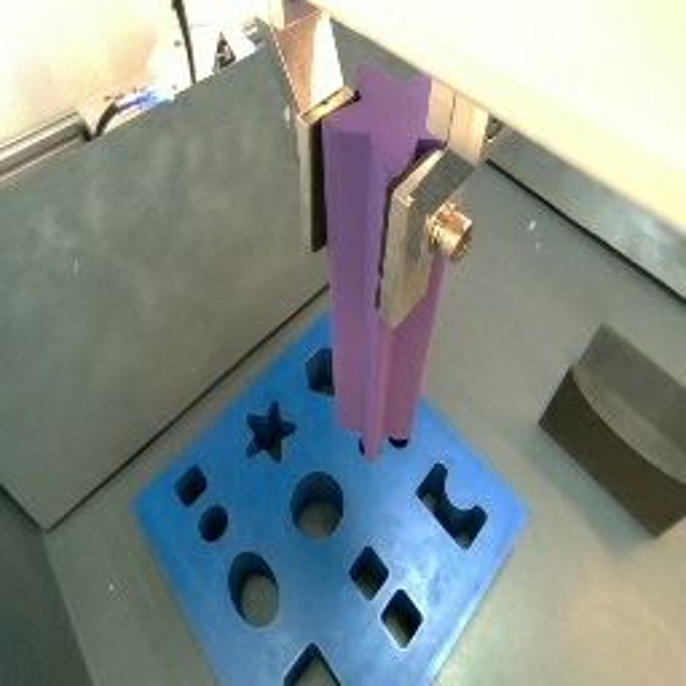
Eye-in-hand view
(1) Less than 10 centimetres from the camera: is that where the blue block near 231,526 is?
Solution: no
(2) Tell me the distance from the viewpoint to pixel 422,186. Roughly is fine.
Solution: approximately 11 centimetres
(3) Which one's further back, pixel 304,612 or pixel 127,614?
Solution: pixel 127,614
